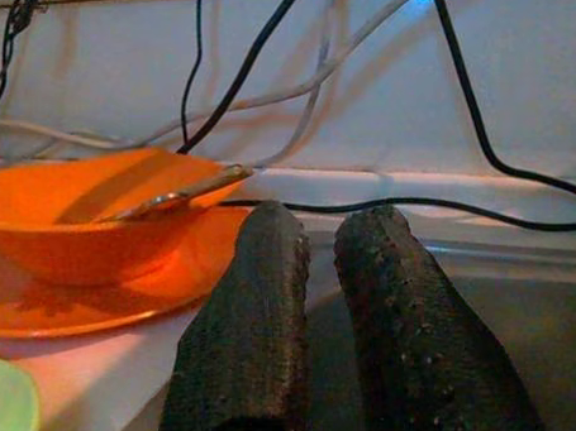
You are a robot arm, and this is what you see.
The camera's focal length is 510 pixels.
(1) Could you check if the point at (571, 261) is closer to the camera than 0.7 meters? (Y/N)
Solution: Y
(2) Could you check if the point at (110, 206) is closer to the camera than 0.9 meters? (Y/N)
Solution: Y
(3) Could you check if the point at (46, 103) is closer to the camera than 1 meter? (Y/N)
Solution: Y
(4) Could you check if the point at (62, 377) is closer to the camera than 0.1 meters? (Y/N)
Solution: N
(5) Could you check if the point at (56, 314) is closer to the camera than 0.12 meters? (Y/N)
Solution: N
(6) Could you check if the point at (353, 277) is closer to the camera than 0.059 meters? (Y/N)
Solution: N
